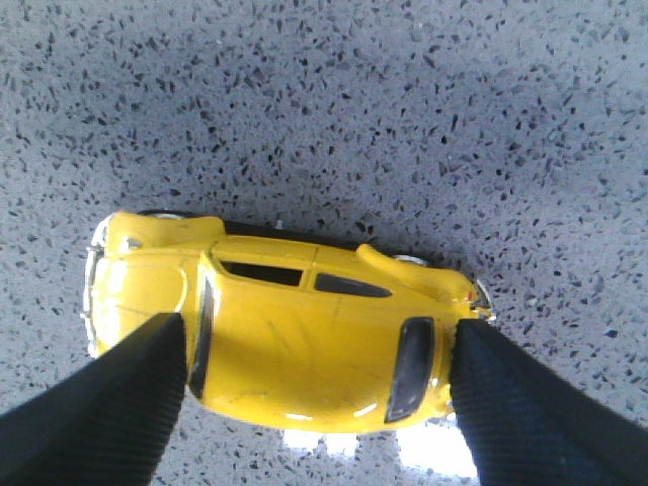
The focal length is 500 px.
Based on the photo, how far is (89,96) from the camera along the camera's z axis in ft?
0.477

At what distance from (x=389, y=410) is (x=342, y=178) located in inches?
2.54

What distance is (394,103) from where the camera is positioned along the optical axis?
0.140 m

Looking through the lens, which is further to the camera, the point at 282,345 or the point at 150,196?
the point at 150,196

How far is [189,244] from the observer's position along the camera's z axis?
0.121 metres

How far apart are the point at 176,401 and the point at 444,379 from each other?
0.061 metres

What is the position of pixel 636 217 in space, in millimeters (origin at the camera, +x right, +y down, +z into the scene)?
(88, -4, 140)

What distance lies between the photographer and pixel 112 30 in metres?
0.142

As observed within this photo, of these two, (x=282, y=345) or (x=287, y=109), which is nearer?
(x=282, y=345)

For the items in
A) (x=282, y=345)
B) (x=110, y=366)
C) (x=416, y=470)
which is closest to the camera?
(x=110, y=366)

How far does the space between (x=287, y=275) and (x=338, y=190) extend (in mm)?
38

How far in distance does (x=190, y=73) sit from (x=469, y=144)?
0.081 meters

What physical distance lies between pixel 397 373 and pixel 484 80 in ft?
0.269

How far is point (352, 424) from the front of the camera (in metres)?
0.112

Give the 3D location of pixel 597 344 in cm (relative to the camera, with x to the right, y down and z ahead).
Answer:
(8.1, 3.3, 14.7)

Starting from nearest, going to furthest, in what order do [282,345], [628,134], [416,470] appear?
[282,345], [628,134], [416,470]

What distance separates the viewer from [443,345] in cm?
11.6

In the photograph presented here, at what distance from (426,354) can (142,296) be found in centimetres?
6.7

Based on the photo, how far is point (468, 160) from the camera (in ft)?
0.462

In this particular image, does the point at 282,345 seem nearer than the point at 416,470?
Yes

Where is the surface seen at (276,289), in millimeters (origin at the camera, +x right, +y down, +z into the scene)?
(-10, 13, 112)

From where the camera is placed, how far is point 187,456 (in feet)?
0.532

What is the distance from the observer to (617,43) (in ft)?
0.436
